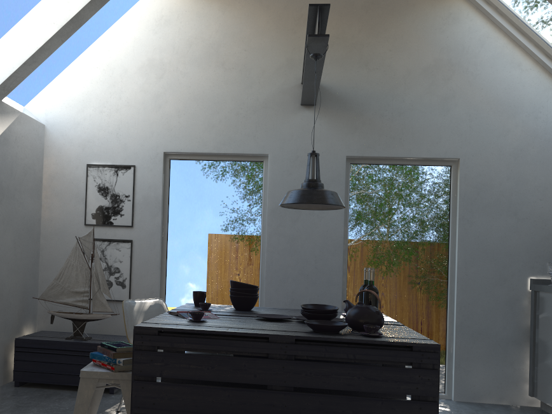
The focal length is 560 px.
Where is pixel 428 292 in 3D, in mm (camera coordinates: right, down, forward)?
(1350, 773, 5092)

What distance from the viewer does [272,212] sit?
5.11 m

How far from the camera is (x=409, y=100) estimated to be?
204 inches

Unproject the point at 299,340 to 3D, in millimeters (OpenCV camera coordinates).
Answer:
(113, 669, 2772)

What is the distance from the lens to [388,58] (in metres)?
5.22

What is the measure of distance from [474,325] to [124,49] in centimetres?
404

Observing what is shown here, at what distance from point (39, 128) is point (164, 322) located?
2984 millimetres

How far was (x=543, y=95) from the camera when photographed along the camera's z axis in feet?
17.0

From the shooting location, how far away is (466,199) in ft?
16.7

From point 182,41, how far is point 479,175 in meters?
2.94

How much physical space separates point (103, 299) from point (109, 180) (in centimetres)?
117

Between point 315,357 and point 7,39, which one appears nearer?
point 315,357

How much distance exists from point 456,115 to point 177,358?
11.7 ft

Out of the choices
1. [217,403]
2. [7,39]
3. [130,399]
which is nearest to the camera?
[217,403]

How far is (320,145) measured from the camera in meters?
5.16

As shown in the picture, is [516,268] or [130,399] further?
[516,268]

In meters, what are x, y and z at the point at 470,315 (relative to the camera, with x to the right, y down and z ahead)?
(1.68, 0.95, 5.00)

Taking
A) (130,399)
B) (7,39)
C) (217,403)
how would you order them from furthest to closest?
(7,39), (130,399), (217,403)

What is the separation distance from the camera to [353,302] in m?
5.09

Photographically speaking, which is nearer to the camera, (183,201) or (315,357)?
(315,357)

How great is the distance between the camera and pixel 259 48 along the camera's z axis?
5.25m

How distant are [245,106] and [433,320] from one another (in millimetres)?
2561

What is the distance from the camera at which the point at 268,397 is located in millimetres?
2684
